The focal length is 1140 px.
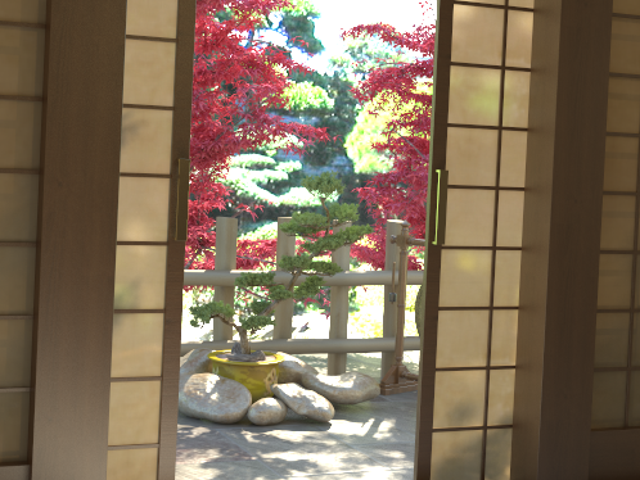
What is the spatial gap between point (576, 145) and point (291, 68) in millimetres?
3677

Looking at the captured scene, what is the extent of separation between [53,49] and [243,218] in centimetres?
715

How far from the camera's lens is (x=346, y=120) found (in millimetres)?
11060

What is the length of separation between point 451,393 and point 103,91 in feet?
6.38

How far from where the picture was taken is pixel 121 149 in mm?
4092

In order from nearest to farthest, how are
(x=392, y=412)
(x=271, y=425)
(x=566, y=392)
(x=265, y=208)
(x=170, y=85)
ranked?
(x=170, y=85)
(x=566, y=392)
(x=271, y=425)
(x=392, y=412)
(x=265, y=208)

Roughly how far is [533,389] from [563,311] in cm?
34

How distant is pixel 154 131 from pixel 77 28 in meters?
0.52

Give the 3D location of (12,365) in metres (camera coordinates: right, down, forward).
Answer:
(-1.06, 0.43, 3.89)

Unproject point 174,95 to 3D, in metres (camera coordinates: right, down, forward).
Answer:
(-0.54, -0.53, 4.15)

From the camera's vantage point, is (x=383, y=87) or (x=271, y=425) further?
(x=383, y=87)

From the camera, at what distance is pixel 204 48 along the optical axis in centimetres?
780

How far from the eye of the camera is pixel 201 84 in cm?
789

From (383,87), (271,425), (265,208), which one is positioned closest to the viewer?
(271,425)

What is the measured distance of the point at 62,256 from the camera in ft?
12.6

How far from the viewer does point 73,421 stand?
12.8 feet

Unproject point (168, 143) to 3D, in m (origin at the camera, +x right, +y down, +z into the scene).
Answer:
(-0.56, -0.36, 4.16)

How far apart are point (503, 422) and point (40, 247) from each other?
215cm

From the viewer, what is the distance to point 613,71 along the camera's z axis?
4.83 m

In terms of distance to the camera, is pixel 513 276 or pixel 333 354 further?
pixel 333 354

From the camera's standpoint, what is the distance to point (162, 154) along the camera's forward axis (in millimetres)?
4155

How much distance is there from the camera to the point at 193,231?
303 inches

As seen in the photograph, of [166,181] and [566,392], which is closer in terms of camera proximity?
[166,181]
